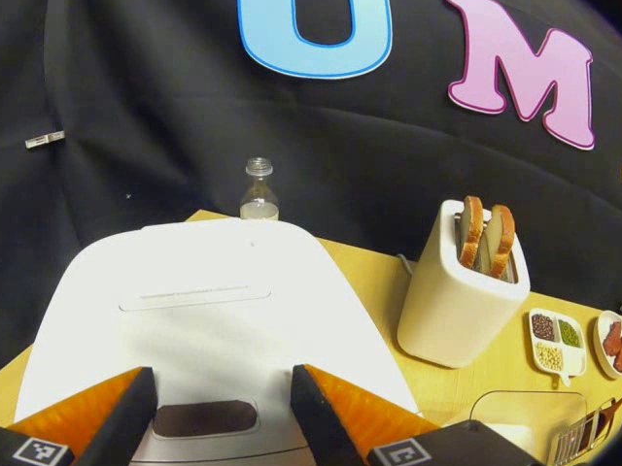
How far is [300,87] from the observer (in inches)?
19.93

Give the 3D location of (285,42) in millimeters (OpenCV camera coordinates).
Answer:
(-17, -388, 462)

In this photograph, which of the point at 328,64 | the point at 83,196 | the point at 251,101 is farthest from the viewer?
the point at 83,196

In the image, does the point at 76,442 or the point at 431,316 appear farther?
the point at 431,316

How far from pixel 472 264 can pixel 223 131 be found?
0.505 m

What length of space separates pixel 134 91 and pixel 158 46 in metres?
0.133

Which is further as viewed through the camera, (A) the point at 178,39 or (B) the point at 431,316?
(A) the point at 178,39

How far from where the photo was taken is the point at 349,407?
0.113m

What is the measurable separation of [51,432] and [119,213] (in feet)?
2.543

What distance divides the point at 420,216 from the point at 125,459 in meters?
0.589

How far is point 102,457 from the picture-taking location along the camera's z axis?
0.056 metres

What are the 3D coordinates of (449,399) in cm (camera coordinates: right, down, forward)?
(20.0, 23.2, 32.1)

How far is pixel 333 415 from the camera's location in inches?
4.16

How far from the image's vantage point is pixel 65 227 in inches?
25.87

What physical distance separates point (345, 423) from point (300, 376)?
51 mm

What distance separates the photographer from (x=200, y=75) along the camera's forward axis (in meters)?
0.512

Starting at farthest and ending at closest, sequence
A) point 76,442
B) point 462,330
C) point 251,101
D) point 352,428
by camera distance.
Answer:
point 251,101, point 462,330, point 352,428, point 76,442

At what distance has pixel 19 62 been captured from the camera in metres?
0.380

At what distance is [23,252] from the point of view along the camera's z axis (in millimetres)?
541

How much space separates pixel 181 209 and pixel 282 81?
0.403 m

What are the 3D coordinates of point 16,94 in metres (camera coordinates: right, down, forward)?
(-0.651, -0.406, 0.411)

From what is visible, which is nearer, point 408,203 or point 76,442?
point 76,442

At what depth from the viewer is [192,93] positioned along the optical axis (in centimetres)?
52.9
